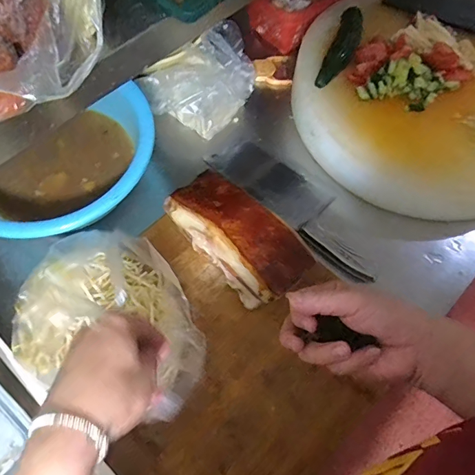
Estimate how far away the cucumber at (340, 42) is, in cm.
59.3
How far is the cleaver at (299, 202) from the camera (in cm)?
58.9
